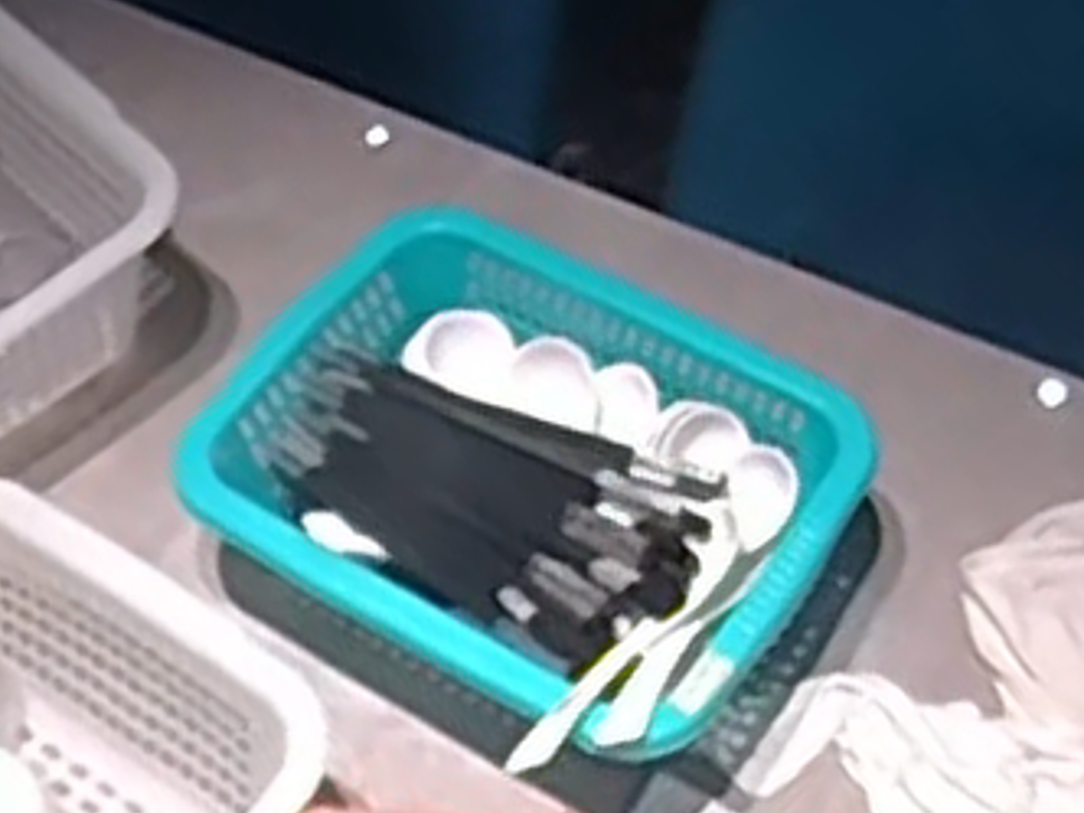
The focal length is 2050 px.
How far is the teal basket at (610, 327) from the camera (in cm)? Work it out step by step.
Opposite edges: (268, 322), (795, 619)
Physical span ≈ 27.2 cm
Span in pixels = √((795 − 268)² + (619 − 322)²) = 605 px
Depth = focal length × physical span / span in pixels = 2050 × 27.2 / 605 = 92.2 cm
